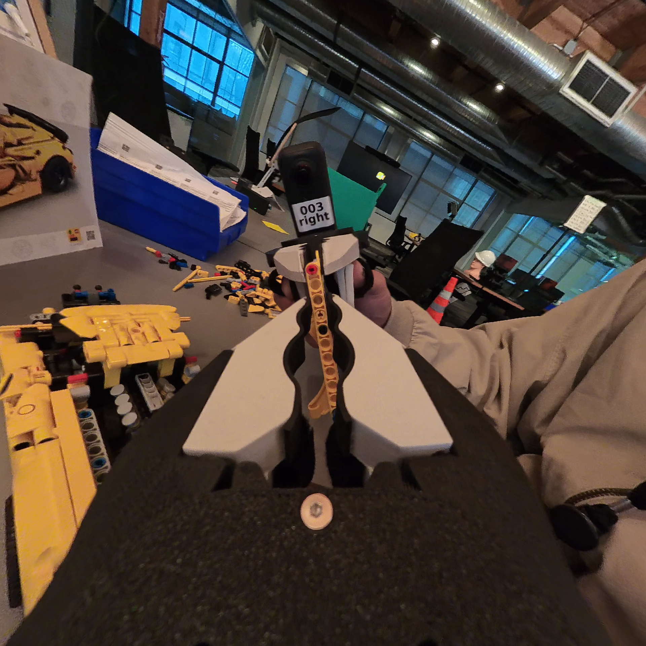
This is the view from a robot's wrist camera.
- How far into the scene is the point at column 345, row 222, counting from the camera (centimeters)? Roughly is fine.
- 138 centimeters.
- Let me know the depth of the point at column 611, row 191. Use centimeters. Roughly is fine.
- 412 centimeters.
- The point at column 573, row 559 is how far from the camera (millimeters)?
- 233 millimeters.
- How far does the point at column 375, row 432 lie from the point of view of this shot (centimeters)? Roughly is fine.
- 7 centimeters.
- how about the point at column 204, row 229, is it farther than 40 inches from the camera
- No.
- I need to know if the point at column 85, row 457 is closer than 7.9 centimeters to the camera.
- No.
